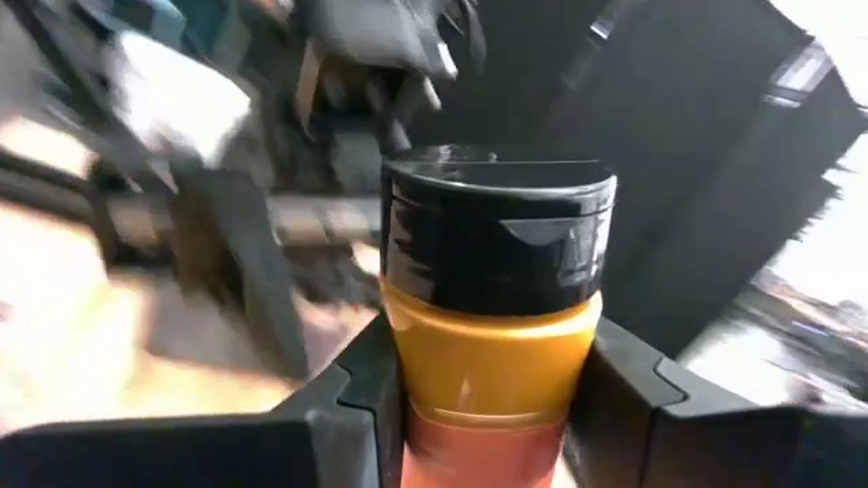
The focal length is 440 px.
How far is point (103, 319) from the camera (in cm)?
38.1
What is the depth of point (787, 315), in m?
2.232
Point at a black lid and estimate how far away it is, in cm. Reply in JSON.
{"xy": [495, 212], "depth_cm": 6.7}
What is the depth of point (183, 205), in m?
0.155
